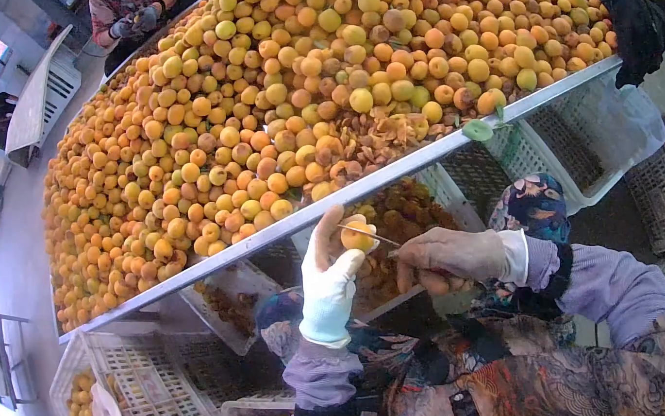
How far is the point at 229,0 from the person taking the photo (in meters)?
0.515

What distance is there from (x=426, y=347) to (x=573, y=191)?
48.8cm

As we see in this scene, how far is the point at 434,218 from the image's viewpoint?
716 millimetres

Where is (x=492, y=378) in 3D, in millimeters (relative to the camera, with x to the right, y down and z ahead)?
(180, 197, 263)

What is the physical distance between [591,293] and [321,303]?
318 millimetres

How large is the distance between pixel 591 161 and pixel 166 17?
1655mm

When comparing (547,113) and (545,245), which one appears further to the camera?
(547,113)

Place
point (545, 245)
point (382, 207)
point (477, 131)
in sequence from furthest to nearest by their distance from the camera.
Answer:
point (382, 207)
point (477, 131)
point (545, 245)

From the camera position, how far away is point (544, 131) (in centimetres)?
80.6

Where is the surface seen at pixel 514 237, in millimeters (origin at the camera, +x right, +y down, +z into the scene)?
(202, 34, 286)

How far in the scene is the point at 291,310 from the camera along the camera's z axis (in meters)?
0.425

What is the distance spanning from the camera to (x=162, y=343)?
0.704m

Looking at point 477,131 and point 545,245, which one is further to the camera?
point 477,131

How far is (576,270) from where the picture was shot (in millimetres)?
243

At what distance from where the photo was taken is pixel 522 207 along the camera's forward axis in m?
0.374

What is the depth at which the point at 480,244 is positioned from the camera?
29.0 cm

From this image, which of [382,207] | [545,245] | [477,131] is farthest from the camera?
[382,207]

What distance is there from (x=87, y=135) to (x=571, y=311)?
1113 millimetres

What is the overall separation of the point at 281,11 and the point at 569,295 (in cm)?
71.4

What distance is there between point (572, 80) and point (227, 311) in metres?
1.151

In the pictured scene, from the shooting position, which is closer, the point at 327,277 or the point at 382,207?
the point at 327,277

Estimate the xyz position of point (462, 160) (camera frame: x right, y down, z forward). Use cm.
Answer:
(41.4, -15.0, 87.6)

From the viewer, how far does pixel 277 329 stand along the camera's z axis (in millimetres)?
412
